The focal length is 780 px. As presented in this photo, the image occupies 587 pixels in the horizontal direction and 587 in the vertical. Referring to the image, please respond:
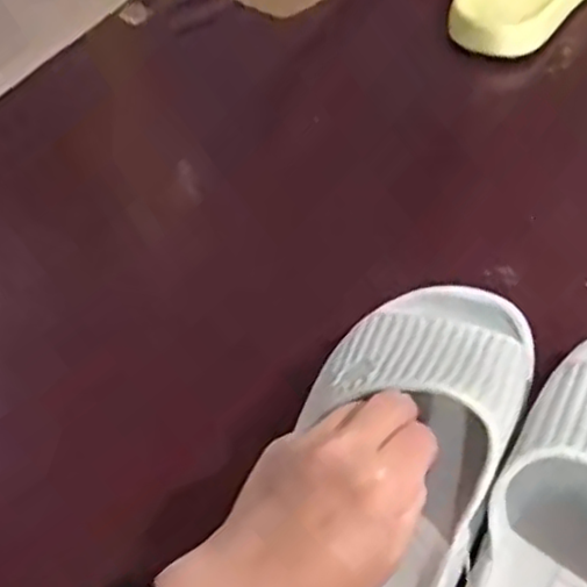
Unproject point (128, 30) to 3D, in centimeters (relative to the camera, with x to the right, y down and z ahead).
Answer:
(-13.7, -21.7, 69.4)

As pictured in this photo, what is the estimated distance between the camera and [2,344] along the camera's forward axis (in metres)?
0.606

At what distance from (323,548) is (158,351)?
1.411 feet

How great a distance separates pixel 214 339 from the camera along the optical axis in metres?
0.726

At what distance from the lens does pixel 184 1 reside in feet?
2.299

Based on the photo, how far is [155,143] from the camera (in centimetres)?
71.4

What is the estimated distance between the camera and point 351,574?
30.2 centimetres

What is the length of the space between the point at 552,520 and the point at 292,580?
0.457 feet

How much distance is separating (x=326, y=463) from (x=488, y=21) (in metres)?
0.464

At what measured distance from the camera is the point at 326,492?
30.1cm

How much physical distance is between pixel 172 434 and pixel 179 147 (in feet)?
0.857

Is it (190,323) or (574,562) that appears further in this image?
(190,323)

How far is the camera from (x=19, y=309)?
606 millimetres

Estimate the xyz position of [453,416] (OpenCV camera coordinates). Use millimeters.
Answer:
(85, 66, 404)

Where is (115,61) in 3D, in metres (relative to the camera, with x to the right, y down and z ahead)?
(-0.146, -0.190, 0.686)

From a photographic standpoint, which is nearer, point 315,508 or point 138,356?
point 315,508

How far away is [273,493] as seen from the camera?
31.1 centimetres

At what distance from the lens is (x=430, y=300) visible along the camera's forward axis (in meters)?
0.434

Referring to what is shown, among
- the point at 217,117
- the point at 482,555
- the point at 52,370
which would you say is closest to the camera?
the point at 482,555

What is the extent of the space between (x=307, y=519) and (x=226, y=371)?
1.445 feet

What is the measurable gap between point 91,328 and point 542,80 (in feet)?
1.360

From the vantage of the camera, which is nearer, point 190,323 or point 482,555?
point 482,555

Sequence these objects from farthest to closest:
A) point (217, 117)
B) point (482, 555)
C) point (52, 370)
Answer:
1. point (217, 117)
2. point (52, 370)
3. point (482, 555)
